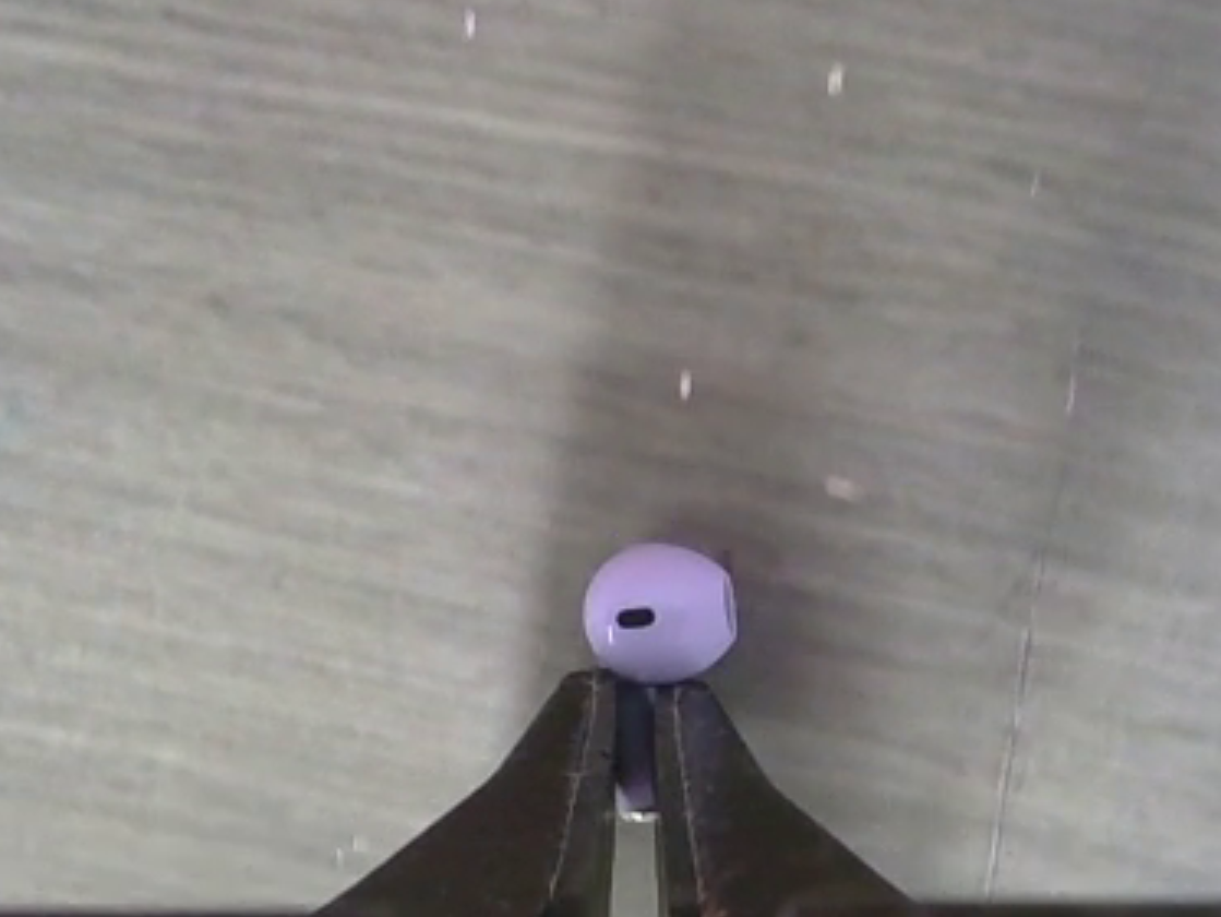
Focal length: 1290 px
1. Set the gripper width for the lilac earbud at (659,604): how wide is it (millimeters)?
16 millimeters
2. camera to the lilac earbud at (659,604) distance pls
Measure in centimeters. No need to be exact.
14 centimeters
